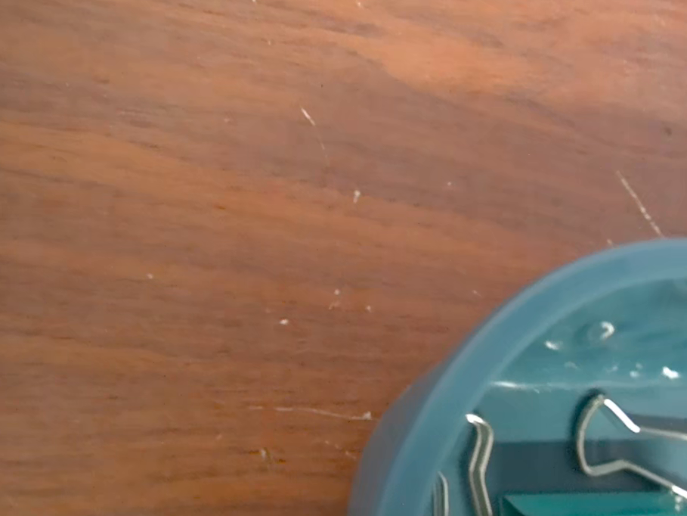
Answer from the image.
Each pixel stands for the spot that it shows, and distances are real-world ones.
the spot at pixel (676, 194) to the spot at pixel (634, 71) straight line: 4 centimetres
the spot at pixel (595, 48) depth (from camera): 16 centimetres
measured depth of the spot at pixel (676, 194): 16 centimetres
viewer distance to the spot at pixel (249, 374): 12 centimetres
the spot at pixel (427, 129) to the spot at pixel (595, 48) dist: 7 centimetres
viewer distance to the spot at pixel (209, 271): 12 centimetres
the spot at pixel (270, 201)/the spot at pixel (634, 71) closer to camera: The spot at pixel (270, 201)
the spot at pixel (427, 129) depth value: 14 centimetres
